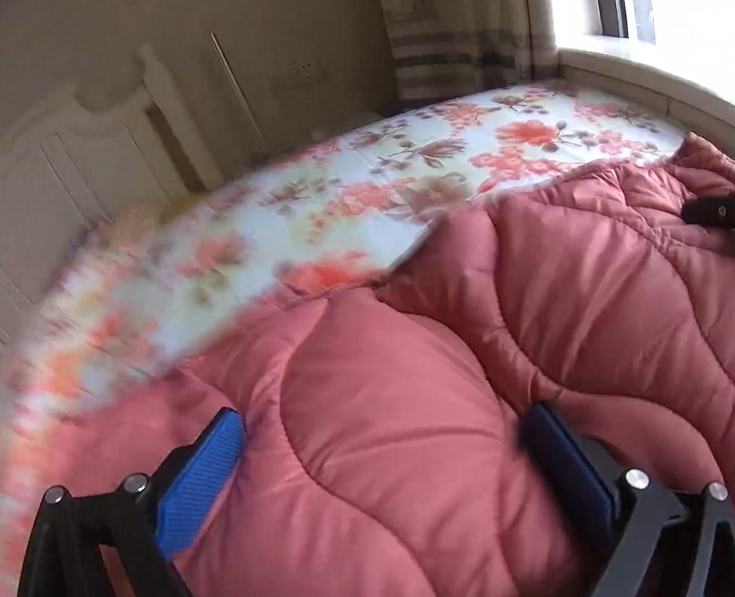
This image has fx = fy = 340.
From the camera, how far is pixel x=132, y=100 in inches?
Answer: around 29.2 inches
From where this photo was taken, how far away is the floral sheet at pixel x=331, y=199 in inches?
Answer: around 12.6 inches
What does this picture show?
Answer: A gripper with blue-padded fingers is over a pink quilted item on a bed with a floral sheet, near a window and a striped curtain.
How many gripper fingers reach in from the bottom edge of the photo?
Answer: Two
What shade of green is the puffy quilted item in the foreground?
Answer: It's not green; it's pink
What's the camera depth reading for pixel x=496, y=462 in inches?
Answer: around 3.6 inches
